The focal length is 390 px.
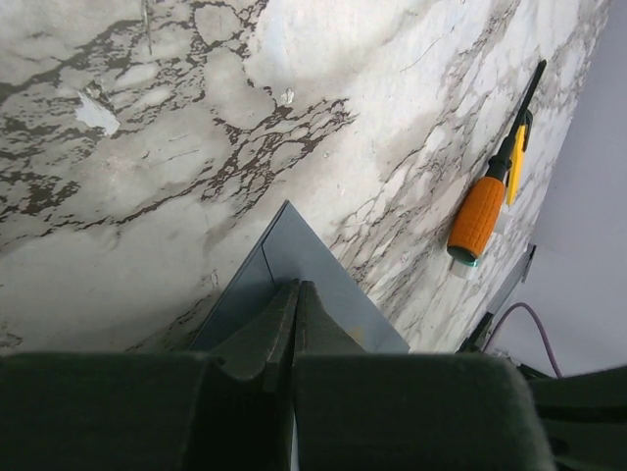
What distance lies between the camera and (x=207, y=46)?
0.090 metres

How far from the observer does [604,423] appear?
0.163m

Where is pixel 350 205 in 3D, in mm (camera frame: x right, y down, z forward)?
(14, -15, 166)

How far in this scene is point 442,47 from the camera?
17.9cm

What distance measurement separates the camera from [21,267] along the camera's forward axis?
0.077m

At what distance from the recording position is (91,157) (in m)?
0.079

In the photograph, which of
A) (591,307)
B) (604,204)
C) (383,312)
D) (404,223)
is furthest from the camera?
(591,307)

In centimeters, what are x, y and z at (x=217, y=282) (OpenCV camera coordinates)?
(-3.1, 1.3, 12.1)

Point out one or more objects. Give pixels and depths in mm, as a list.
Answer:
- orange-handled screwdriver [479,219]: 275 mm

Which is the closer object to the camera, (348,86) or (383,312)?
(348,86)

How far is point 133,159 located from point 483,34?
0.675ft

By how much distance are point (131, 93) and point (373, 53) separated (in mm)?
92

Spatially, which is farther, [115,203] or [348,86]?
[348,86]

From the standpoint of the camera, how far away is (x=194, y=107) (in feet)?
0.306

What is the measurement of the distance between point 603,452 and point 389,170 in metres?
0.148

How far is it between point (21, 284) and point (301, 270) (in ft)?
0.308

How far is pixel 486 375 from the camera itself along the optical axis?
0.032 metres

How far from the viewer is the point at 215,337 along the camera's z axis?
128 millimetres
